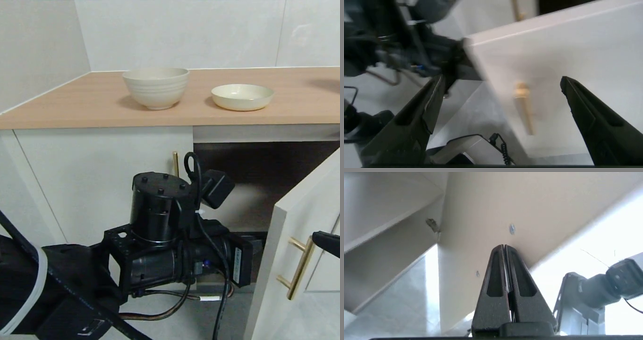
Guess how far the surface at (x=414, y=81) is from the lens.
72.7 centimetres
